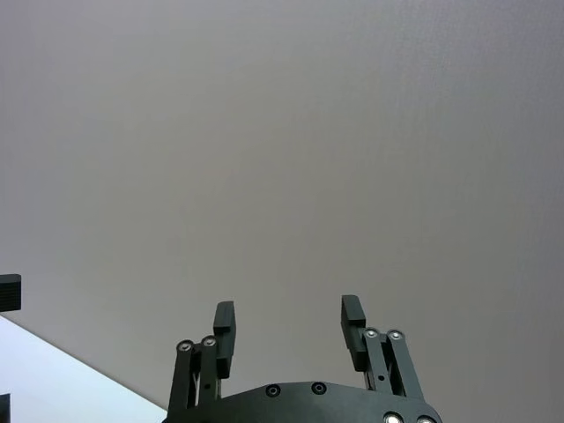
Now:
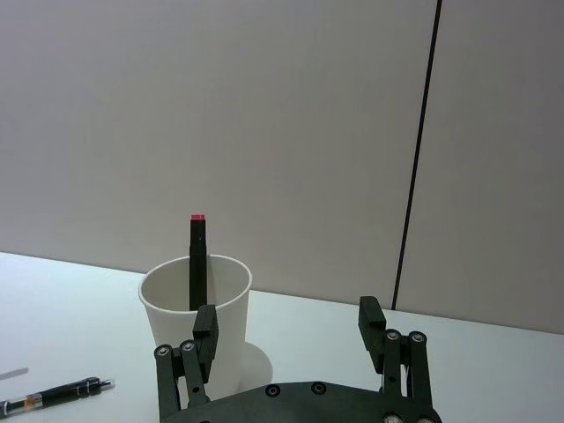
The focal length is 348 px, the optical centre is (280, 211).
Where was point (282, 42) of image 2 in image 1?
[450, 160]
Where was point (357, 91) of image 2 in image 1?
[559, 248]
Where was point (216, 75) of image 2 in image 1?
[344, 181]
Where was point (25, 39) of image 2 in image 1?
[135, 100]
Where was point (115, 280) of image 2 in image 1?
[129, 410]
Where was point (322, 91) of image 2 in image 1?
[498, 235]
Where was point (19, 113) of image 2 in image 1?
[99, 172]
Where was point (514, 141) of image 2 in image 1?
out of view
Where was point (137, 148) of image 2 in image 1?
[214, 244]
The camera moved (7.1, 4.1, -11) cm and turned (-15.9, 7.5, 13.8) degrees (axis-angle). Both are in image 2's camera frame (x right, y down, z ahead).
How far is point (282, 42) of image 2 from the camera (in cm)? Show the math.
In image 1: (450, 160)
Lens distortion: small
Corrected for the turn = (450, 160) rotated by (15.9, -7.5, -13.8) degrees = (381, 24)
Disparity in x = 381 - 282 = 99 px
Pixels from centre = 381 - 280 = 101 px
Depth = (focal length × move right - pixels from centre × move ahead) / disparity = (348 × 7.1 - 101 × (-11)) / 99 = (2470.8 - (-1111)) / 99 = 3581.8 / 99 = 36.2 cm
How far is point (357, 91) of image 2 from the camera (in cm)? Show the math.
In image 1: (559, 248)
Lens distortion: small
Corrected for the turn = (559, 248) rotated by (15.9, -7.5, -13.8) degrees = (488, 93)
Disparity in x = 488 - 357 = 131 px
Pixels from centre = 488 - 280 = 208 px
Depth = (focal length × move right - pixels from centre × move ahead) / disparity = (348 × 7.1 - 208 × (-11)) / 131 = (2470.8 - (-2288)) / 131 = 4758.8 / 131 = 36.3 cm
